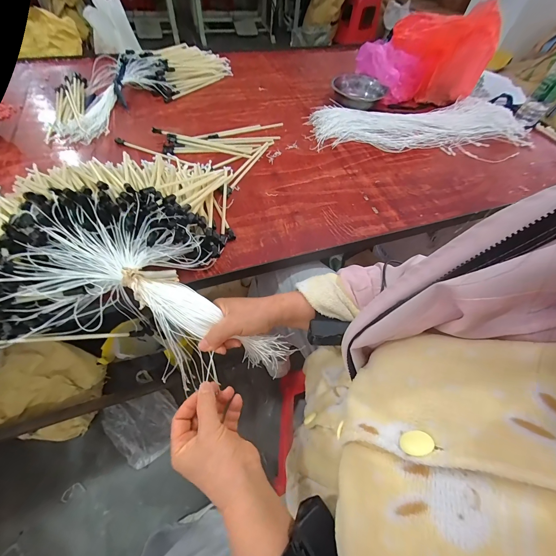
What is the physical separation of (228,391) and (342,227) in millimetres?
346

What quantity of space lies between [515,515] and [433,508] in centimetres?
4.0

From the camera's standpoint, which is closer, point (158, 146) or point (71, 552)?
point (158, 146)

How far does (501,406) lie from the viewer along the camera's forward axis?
0.528 feet

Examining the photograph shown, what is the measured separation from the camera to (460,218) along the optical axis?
1.684 feet

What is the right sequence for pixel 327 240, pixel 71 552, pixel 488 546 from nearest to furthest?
pixel 488 546
pixel 327 240
pixel 71 552

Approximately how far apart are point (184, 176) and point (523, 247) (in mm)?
509

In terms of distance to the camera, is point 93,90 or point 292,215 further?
point 93,90

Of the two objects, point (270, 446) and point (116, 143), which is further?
point (270, 446)

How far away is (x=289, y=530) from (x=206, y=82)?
102.4 centimetres

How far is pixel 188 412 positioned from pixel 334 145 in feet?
2.105

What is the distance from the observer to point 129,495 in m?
0.736

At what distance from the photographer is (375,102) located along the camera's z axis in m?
0.715

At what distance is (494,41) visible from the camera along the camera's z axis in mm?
627

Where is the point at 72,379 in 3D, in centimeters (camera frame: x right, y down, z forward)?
(-65.8, 32.5, 80.7)

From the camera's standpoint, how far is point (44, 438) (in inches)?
30.39

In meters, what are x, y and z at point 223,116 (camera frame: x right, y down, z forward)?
(-0.148, -0.437, 0.681)

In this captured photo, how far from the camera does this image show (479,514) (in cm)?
13.7

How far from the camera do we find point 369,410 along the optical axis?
220 mm

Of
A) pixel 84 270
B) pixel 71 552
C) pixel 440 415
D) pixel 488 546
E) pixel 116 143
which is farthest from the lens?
pixel 71 552

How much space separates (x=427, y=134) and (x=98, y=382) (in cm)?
124.3

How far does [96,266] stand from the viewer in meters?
0.335

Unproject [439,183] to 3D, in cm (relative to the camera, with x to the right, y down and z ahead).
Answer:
(36.7, -21.5, 57.3)
